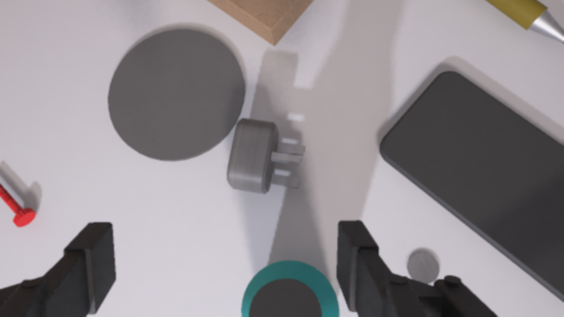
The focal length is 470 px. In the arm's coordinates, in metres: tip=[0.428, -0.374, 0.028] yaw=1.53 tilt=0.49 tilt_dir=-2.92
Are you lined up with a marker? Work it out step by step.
Marker: pixel (513, 3)
Going straight down, the gripper lands at: (262, 259)
Offset right in the image ≈ 0.170 m
Offset up in the image ≈ 0.163 m
Image right, in the arm's axes = (cos(yaw), sin(yaw)) = (cos(1.53), sin(1.53)) = (0.041, 0.999)
Image up, in the arm's axes = (-sin(yaw), cos(yaw)) = (-0.999, 0.041)
Move = offset right · image right + offset up · image up = 0.170 · (0.041, 0.999) + 0.163 · (-0.999, 0.041) = (-0.156, 0.177) m
Goal = tip + move = (0.428, -0.374) + (-0.156, 0.177) = (0.272, -0.197) m
Length of the move = √((-0.156)² + 0.177²) = 0.236 m
Lined up (within 0.02 m)? 0.236 ≥ 0.02, so no
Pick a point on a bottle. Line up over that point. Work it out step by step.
Bottle: pixel (290, 292)
Going straight down, the gripper lands at: (262, 259)
Offset right in the image ≈ 0.024 m
Offset up in the image ≈ -0.016 m
Image right, in the arm's axes = (cos(yaw), sin(yaw)) = (cos(1.53), sin(1.53)) = (0.041, 0.999)
Image up, in the arm's axes = (-sin(yaw), cos(yaw)) = (-0.999, 0.041)
Move = offset right · image right + offset up · image up = 0.024 · (0.041, 0.999) + (-0.016) · (-0.999, 0.041) = (0.017, 0.023) m
Goal = tip + move = (0.428, -0.374) + (0.017, 0.023) = (0.445, -0.351) m
Length of the move = √(0.017² + 0.023²) = 0.029 m
Already lined up (within 0.02 m)? 0.029 ≥ 0.02, so no
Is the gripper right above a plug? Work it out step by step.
Plug: pixel (260, 157)
Going straight down, the gripper lands at: (262, 259)
Offset right in the image ≈ 0.004 m
Offset up in the image ≈ 0.059 m
Image right, in the arm's axes = (cos(yaw), sin(yaw)) = (cos(1.53), sin(1.53)) = (0.041, 0.999)
Image up, in the arm's axes = (-sin(yaw), cos(yaw)) = (-0.999, 0.041)
Move = offset right · image right + offset up · image up = 0.004 · (0.041, 0.999) + 0.059 · (-0.999, 0.041) = (-0.059, 0.006) m
Goal = tip + move = (0.428, -0.374) + (-0.059, 0.006) = (0.369, -0.368) m
Length of the move = √((-0.059)² + 0.006²) = 0.059 m
Lined up (within 0.02 m)? 0.059 ≥ 0.02, so no
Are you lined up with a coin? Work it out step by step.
Coin: pixel (423, 267)
Going straight down, the gripper lands at: (262, 259)
Offset right in the image ≈ 0.099 m
Offset up in the image ≈ -0.006 m
Image right, in the arm's axes = (cos(yaw), sin(yaw)) = (cos(1.53), sin(1.53)) = (0.041, 0.999)
Image up, in the arm's axes = (-sin(yaw), cos(yaw)) = (-0.999, 0.041)
Move = offset right · image right + offset up · image up = 0.099 · (0.041, 0.999) + (-0.006) · (-0.999, 0.041) = (0.010, 0.099) m
Goal = tip + move = (0.428, -0.374) + (0.010, 0.099) = (0.438, -0.275) m
Length of the move = √(0.010² + 0.099²) = 0.100 m
Lined up (within 0.02 m)? 0.100 ≥ 0.02, so no
